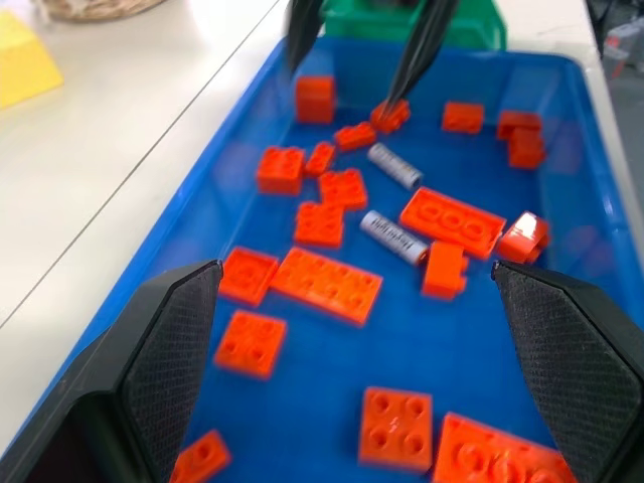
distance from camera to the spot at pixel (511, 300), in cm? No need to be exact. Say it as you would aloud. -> Nine centimetres
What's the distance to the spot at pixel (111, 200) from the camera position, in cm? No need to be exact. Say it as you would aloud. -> Thirty centimetres
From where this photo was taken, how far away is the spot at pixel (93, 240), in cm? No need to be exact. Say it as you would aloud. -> Twenty-eight centimetres
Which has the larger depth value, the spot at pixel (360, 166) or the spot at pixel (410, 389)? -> The spot at pixel (360, 166)
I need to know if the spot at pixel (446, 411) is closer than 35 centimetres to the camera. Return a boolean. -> True
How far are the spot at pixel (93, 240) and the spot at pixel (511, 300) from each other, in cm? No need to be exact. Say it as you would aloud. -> Twenty-eight centimetres
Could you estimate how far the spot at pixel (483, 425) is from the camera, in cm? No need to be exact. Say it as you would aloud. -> Nineteen centimetres
